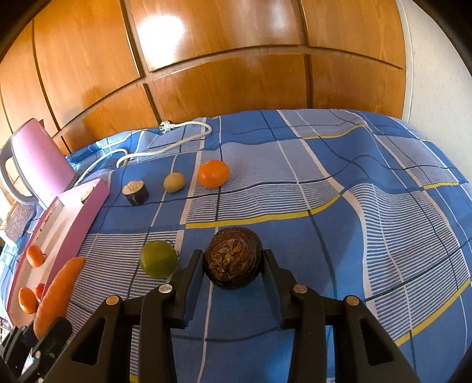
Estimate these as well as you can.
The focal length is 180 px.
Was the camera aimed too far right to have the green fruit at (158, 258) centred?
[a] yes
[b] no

a

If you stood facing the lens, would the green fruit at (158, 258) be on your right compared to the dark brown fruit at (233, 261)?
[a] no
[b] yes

b

